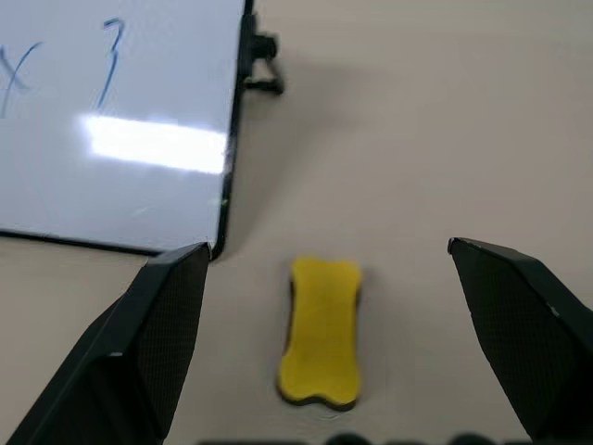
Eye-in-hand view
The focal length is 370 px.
Now find how far pixel (256, 50) is from the eraser @ (322, 334).
~0.159 meters.

Please report the distance between the lens and the eraser @ (322, 334).
~0.172 meters.

Estimate the distance that separates pixel (342, 373) and pixel (587, 336).
~0.119 meters.

the depth at pixel (136, 207)?
~0.202 meters.

Depth to pixel (256, 50), please.
~0.209 meters.

